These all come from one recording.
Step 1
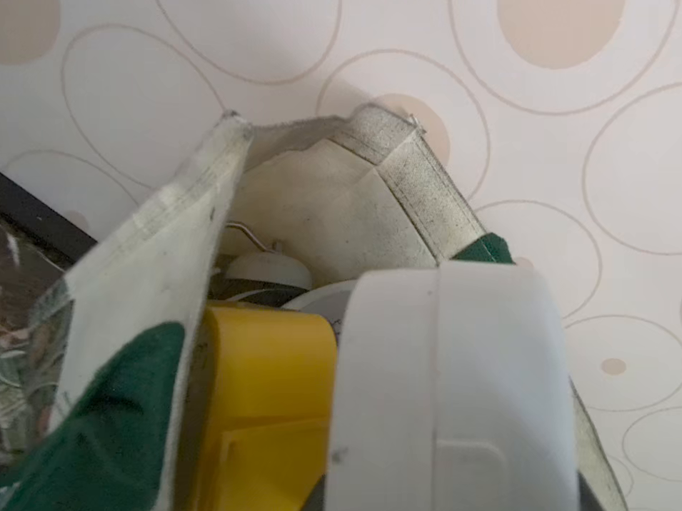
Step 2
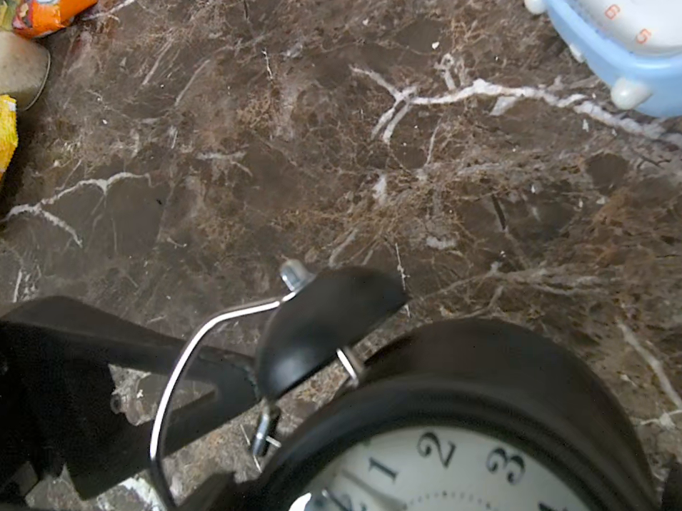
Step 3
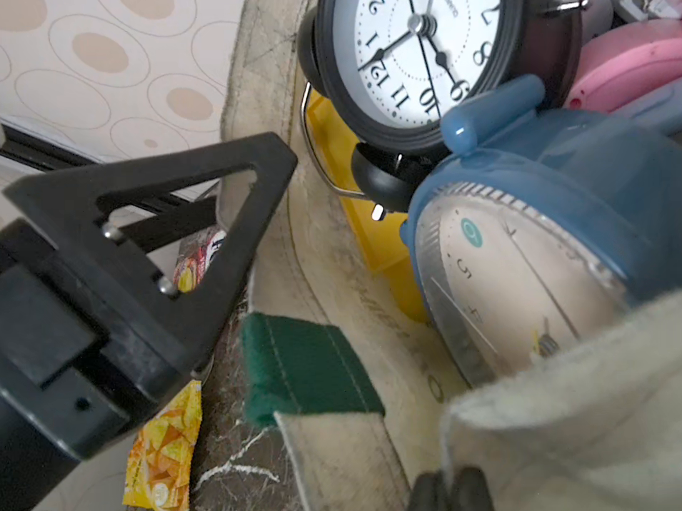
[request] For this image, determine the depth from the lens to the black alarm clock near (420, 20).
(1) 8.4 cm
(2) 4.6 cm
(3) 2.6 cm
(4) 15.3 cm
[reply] 4
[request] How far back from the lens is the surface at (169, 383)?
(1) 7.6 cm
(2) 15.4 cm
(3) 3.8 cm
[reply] 2
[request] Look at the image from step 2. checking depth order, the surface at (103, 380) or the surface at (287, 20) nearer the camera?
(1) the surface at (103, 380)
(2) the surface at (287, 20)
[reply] 1
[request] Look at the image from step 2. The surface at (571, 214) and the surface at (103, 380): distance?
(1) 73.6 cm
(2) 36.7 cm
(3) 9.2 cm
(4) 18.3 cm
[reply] 4
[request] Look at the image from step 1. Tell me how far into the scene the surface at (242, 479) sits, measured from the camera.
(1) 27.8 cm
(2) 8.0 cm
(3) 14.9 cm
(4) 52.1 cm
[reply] 3
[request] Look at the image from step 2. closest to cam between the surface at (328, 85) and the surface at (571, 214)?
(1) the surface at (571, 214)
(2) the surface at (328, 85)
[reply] 1
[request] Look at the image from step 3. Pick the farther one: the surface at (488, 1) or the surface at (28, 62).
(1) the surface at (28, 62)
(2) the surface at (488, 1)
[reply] 1
